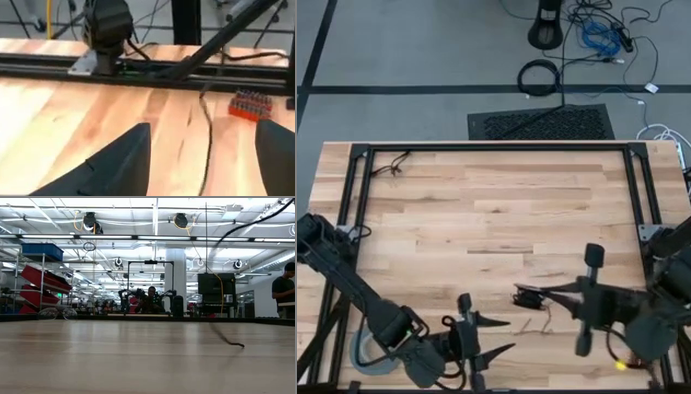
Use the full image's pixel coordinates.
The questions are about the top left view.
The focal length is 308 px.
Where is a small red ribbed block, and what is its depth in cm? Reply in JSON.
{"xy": [250, 105], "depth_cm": 52.2}
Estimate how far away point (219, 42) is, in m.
0.528
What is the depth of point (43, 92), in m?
0.609
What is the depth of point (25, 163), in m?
0.457
